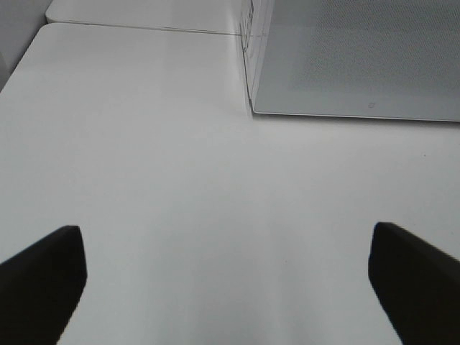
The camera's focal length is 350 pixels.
Please state the horizontal and vertical adjustment that aligns the gripper's axis with the microwave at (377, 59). No need to be exact. Answer: Shift it 0.20 meters to the right and 0.03 meters up.
Along the gripper's forward direction, how far do the fingertips have left to the microwave? No need to be exact. Answer: The microwave: 0.38 meters.
